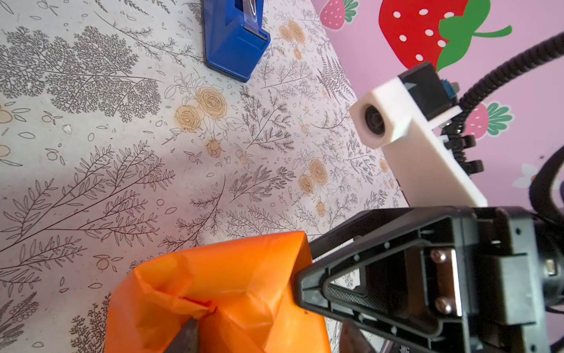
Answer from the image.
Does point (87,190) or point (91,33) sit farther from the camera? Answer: point (91,33)
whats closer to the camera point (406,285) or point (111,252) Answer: point (406,285)
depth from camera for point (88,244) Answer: 18.2 cm
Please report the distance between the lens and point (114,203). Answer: 20.1 cm
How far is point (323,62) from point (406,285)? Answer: 45.5 cm
